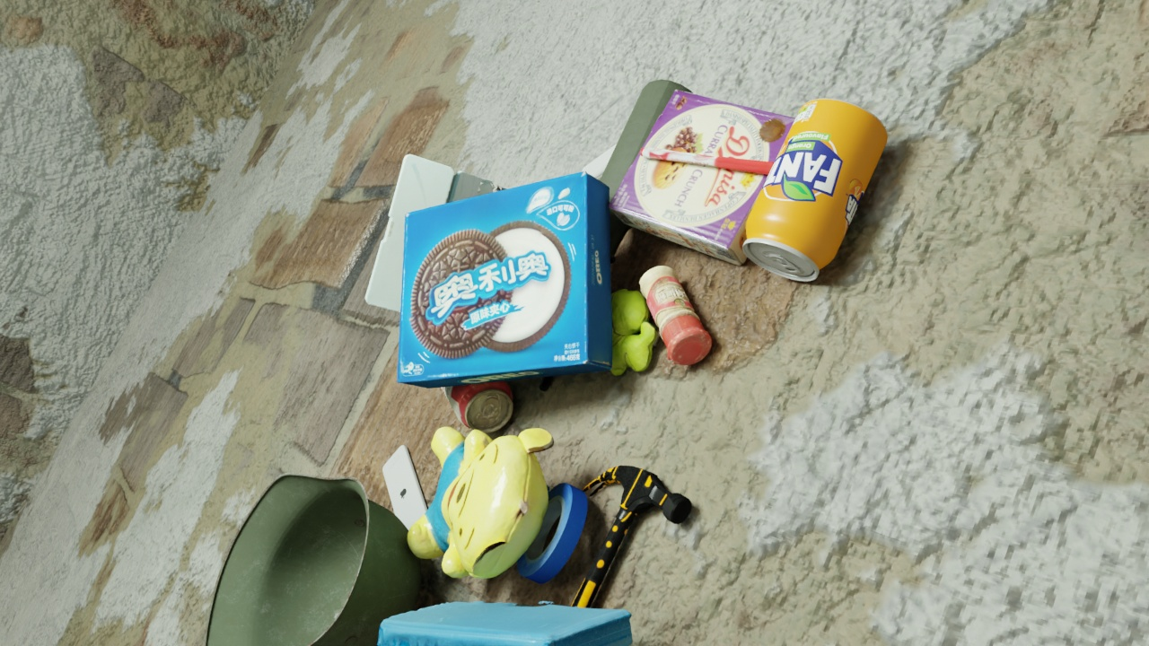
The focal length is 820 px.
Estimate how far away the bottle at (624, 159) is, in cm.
90.2
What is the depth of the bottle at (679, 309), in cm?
78.1
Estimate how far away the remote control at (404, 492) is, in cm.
99.3
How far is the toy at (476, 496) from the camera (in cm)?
79.6
